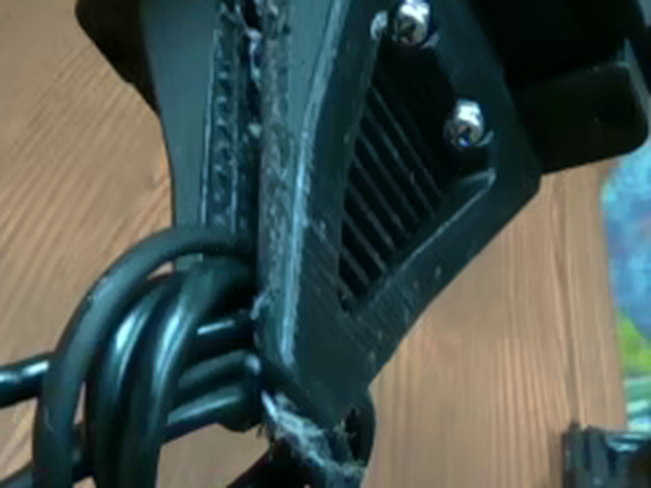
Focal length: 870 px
How far from the camera would you say the surface at (36,332) is in millimeters? A rough figure will do. Number only. 591
How far from the camera would you say the surface at (241,126) is in millimeters? A rough figure will do. Number only. 128
How far from the camera would you say the surface at (446,430) is in millimeters? A rough figure will do. Number only. 616
How far from the camera would you say the surface at (60,25) is in millimeters? A rough figure will do. Number only. 887
How far from the camera would you say the surface at (148,401) is in millimeters? A rough figure will do. Number only. 100
How far from the camera would you say the surface at (212,238) is in millimeters? A rough figure will do. Number only. 113
